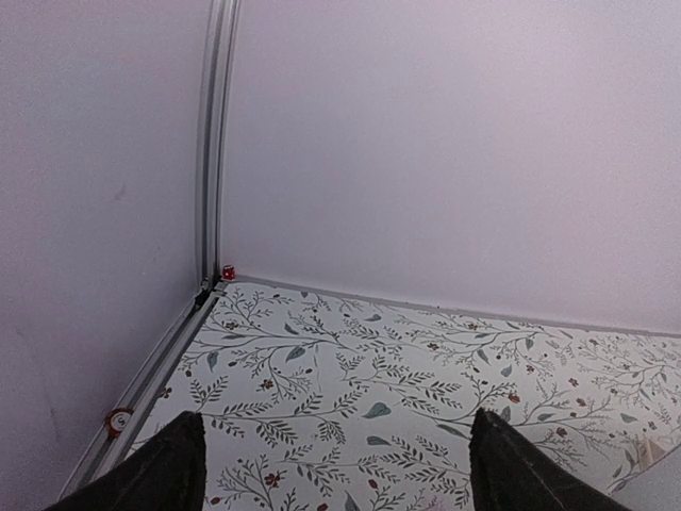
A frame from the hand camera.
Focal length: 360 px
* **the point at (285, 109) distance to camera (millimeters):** 467
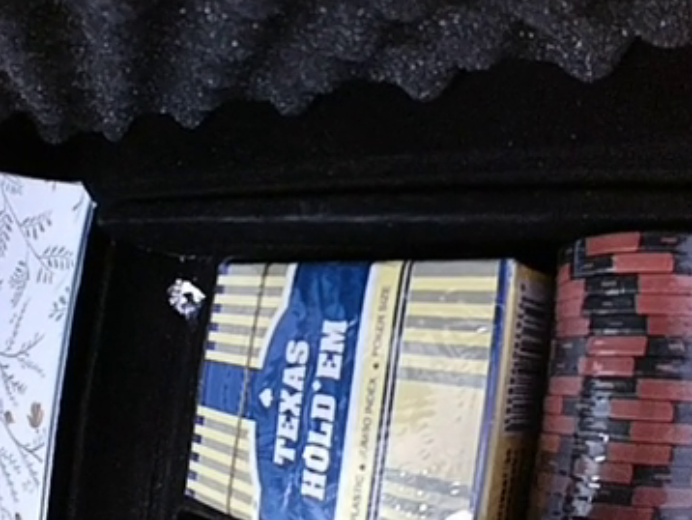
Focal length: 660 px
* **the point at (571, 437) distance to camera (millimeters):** 103
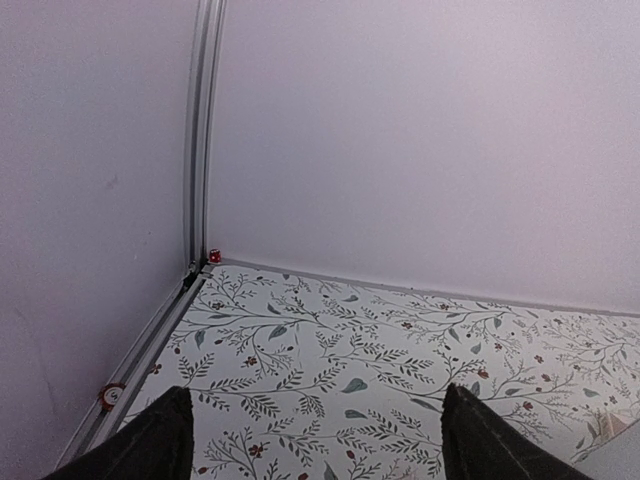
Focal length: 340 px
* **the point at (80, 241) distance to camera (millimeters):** 271
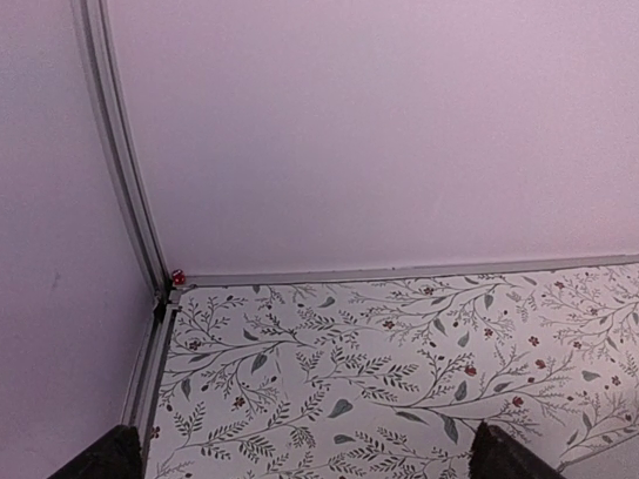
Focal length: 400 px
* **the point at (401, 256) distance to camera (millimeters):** 619
